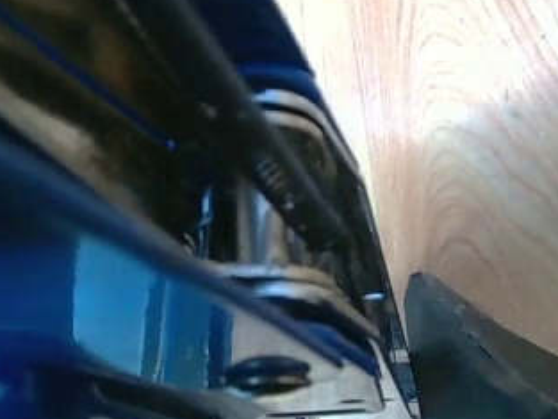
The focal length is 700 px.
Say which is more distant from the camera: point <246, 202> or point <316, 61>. point <316, 61>
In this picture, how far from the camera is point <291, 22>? around 24.5 cm
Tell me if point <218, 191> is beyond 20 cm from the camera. no
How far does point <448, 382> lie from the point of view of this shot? around 11.2 cm
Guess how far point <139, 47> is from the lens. around 6.3 cm
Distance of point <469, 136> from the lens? around 16.5 cm
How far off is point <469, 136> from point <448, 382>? around 7.2 cm
